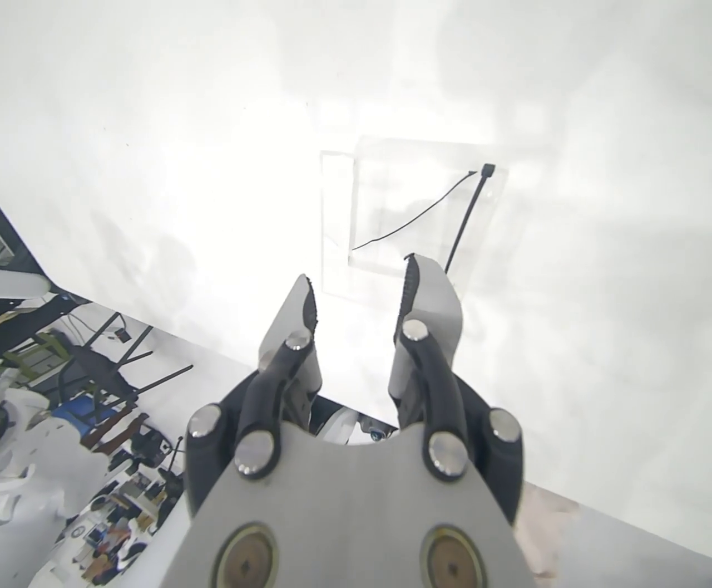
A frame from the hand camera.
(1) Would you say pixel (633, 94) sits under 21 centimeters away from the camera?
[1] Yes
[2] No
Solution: [1] Yes
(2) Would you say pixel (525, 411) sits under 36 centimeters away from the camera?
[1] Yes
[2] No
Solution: [1] Yes
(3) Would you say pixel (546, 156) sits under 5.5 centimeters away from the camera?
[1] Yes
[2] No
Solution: [2] No
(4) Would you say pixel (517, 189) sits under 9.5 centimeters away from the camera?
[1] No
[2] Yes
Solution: [1] No
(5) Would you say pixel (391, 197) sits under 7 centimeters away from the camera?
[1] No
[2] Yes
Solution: [1] No
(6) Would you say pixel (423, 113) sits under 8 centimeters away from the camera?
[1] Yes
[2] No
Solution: [2] No
